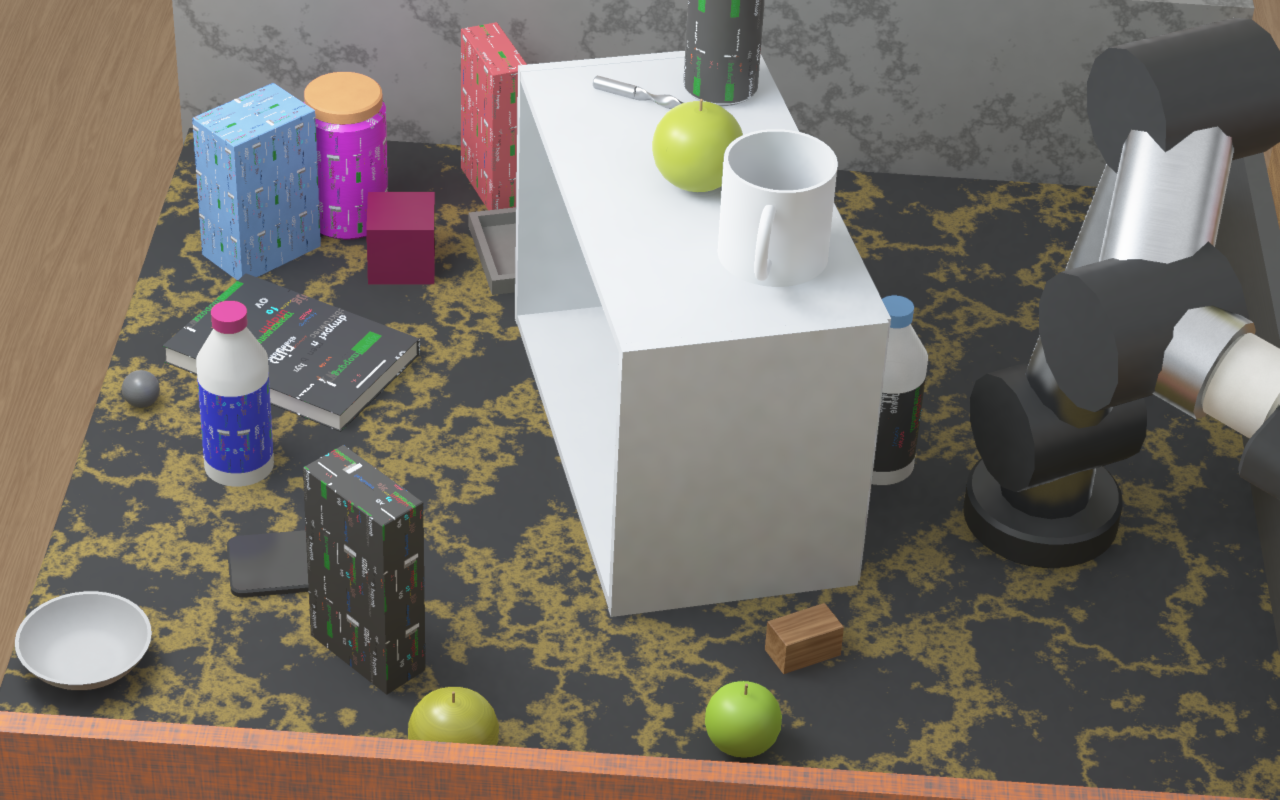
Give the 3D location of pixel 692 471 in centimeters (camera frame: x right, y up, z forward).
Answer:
(4.2, -5.8, 225.3)

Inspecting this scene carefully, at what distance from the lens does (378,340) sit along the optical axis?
2585 millimetres

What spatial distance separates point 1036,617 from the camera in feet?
7.726

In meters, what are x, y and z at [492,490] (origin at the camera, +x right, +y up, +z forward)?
(-0.130, -0.080, 2.456)

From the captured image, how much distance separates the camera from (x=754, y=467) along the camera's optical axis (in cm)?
226.6

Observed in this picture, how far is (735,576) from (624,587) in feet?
0.314

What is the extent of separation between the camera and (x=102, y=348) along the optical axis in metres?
3.848

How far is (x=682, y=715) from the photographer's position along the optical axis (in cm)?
224.8

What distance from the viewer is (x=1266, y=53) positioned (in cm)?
205.7

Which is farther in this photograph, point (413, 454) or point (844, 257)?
point (413, 454)

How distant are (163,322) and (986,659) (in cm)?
85.1

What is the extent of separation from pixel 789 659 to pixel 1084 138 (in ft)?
2.664

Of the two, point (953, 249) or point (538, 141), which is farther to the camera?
point (953, 249)

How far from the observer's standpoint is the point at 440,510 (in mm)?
2432

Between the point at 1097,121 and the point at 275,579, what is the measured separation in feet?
2.569

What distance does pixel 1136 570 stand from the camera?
94.73 inches

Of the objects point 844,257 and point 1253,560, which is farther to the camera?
point 1253,560
